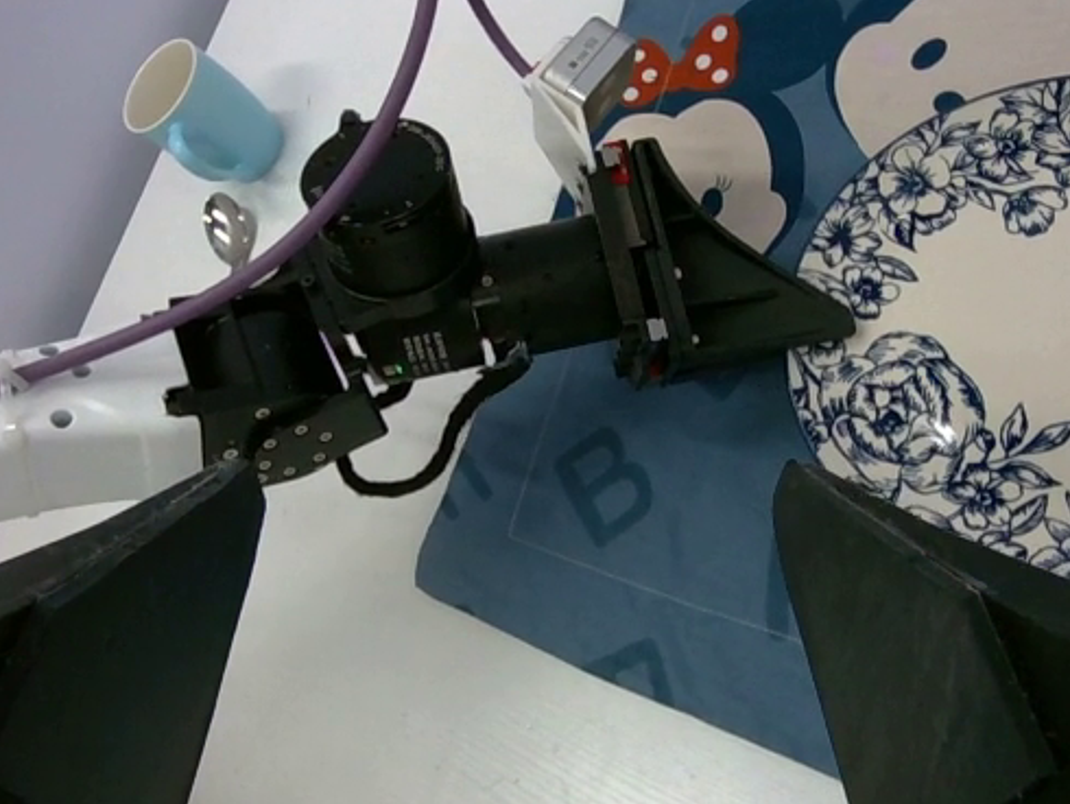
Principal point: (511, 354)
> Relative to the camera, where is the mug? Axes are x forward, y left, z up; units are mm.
(641, 236, 182)
